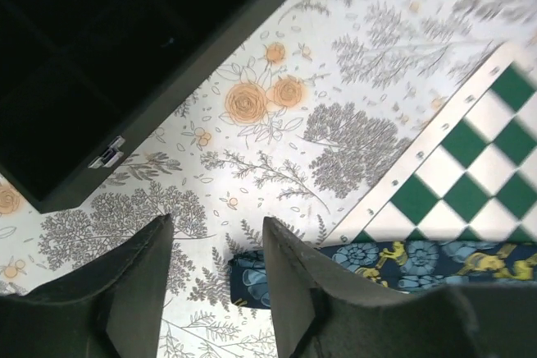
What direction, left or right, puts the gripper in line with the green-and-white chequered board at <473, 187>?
right
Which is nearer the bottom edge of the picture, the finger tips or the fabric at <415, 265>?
the fabric at <415, 265>
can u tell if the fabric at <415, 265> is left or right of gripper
right
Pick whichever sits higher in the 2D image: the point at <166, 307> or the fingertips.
the fingertips
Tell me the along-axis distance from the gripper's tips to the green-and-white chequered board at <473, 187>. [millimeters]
130
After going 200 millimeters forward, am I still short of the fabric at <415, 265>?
no
